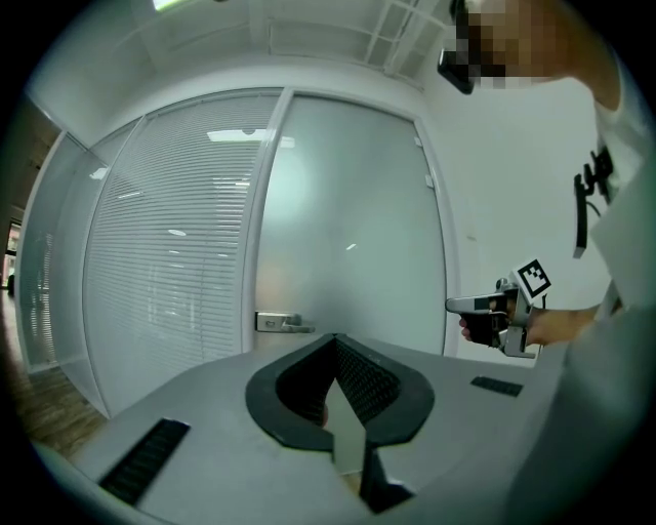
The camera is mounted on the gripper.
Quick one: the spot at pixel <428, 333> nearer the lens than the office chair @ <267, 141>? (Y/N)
I can't answer that: there isn't an office chair in the photo.
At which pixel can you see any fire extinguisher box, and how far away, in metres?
I can't find the fire extinguisher box in this picture.
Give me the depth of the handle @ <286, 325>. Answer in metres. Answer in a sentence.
The scene depth at the handle @ <286, 325> is 0.529 m.
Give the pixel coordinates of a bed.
I don't see the bed anywhere in the frame.
